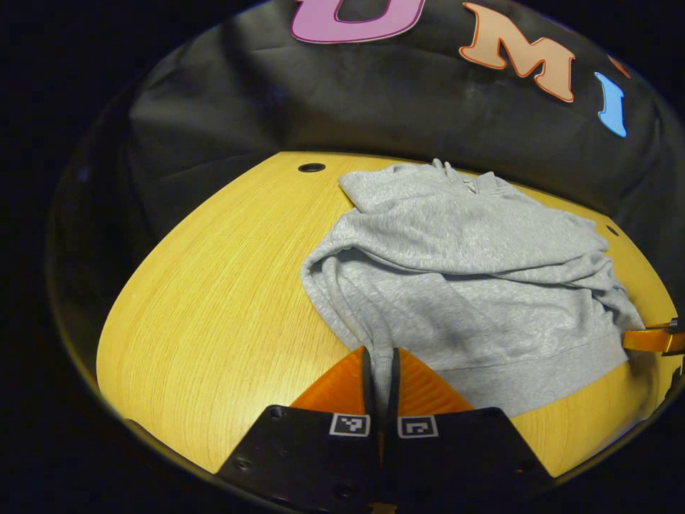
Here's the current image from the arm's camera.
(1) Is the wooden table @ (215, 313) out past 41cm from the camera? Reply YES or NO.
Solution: NO
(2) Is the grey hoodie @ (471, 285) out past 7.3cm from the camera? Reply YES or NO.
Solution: YES
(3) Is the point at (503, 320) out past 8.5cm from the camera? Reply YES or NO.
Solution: YES
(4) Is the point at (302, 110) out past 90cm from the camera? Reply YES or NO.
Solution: NO
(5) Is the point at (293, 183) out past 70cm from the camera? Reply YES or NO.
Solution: NO
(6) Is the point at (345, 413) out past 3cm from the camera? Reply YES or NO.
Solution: YES
